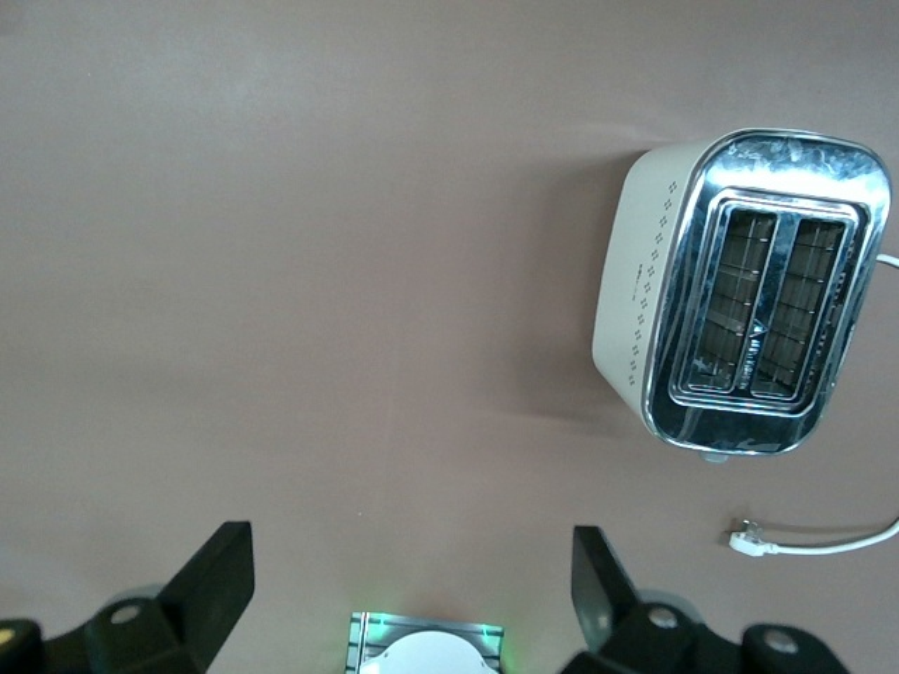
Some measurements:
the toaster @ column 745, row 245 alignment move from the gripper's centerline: 24.4 cm to the right / 10.3 cm up
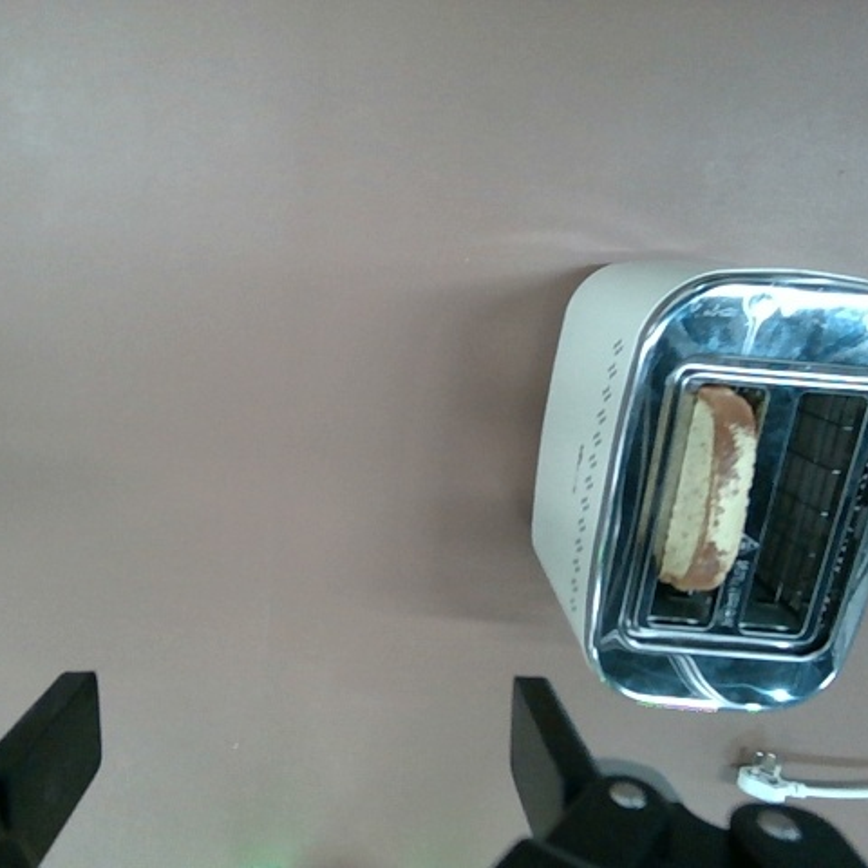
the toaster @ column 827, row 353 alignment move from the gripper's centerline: 24.6 cm to the right / 8.0 cm up
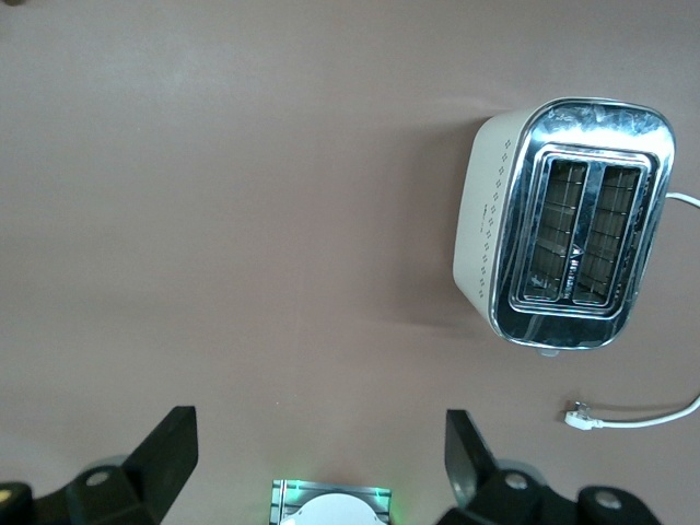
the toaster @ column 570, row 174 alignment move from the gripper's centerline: 22.9 cm to the right / 11.9 cm up
